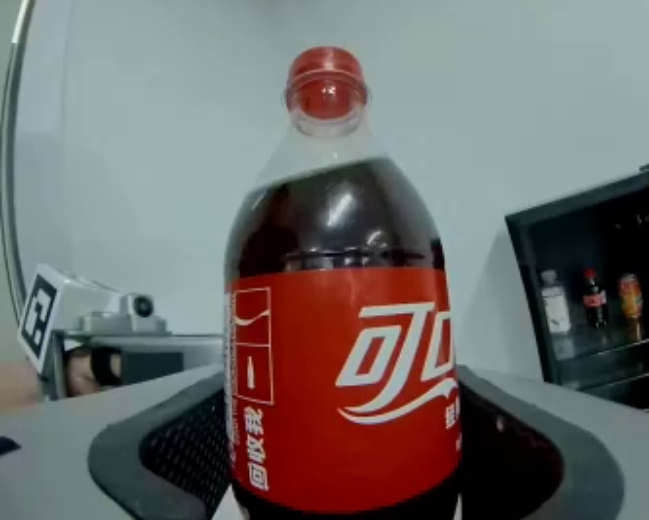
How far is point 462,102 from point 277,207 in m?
1.091

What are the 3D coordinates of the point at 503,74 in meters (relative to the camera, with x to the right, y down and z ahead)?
(0.622, -0.631, 0.796)

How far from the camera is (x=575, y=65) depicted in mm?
656

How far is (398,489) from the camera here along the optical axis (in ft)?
0.232

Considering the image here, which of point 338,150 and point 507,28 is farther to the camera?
point 507,28

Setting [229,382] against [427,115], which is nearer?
[229,382]

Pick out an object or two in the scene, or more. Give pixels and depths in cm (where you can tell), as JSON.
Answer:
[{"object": "clear bottle", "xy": [554, 310]}, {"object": "small cola bottle", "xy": [595, 298], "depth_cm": 59.4}, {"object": "red cap", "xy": [328, 88], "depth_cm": 9.7}, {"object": "label", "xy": [342, 384], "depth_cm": 7.2}]

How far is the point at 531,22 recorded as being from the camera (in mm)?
695

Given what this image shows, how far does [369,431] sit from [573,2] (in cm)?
136.3

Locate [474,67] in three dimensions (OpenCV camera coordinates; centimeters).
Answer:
(53.5, -68.0, 84.0)

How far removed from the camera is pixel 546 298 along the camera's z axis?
0.673m

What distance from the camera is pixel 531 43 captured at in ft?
2.353

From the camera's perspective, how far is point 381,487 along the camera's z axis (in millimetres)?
70

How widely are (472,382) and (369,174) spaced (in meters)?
0.077

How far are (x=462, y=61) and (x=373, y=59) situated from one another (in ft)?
1.196

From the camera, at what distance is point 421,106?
0.965 m

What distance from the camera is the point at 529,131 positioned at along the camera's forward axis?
79.4cm
